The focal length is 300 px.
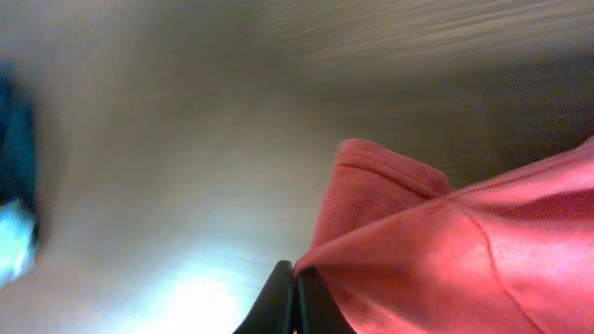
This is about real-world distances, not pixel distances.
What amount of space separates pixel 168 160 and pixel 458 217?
0.807 feet

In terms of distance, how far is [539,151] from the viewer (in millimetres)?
160

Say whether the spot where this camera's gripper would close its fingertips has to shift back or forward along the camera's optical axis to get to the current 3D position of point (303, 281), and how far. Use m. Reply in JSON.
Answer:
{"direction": "back", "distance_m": 0.018}

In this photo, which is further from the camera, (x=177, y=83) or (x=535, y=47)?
(x=177, y=83)

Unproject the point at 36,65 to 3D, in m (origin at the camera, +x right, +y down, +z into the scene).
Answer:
(-0.329, -0.129, 0.381)

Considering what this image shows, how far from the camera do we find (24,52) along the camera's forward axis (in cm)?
39.1

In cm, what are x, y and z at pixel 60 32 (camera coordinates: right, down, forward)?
(-27.5, -15.7, 35.1)

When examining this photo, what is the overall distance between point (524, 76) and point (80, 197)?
1.439 ft

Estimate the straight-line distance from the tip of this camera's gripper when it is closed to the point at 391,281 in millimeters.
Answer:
105

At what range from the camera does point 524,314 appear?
161 millimetres

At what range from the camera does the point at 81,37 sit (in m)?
0.33

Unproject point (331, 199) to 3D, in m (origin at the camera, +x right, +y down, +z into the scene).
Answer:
(0.026, 0.023, 0.206)

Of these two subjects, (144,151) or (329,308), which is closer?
(329,308)

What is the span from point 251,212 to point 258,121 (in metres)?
0.07

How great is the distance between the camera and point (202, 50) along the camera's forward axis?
10.16 inches

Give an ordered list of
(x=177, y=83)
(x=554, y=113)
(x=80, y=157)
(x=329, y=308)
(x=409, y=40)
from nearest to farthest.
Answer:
1. (x=329, y=308)
2. (x=554, y=113)
3. (x=409, y=40)
4. (x=177, y=83)
5. (x=80, y=157)

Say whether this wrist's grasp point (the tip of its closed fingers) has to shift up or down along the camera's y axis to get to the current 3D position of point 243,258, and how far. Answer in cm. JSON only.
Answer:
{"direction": "down", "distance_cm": 4.4}

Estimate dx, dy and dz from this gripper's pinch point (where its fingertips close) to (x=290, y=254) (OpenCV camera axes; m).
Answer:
(-0.002, 0.034, 0.139)

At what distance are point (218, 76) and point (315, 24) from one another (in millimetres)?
92

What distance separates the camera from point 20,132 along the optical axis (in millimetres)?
379

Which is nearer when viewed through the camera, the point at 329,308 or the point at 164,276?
the point at 329,308

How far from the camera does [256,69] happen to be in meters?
0.24

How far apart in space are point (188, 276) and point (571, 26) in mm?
327

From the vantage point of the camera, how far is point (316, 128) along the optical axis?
8.53 inches

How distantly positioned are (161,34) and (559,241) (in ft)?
1.08

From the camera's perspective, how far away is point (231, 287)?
0.864 ft

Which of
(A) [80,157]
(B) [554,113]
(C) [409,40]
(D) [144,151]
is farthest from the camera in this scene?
(A) [80,157]
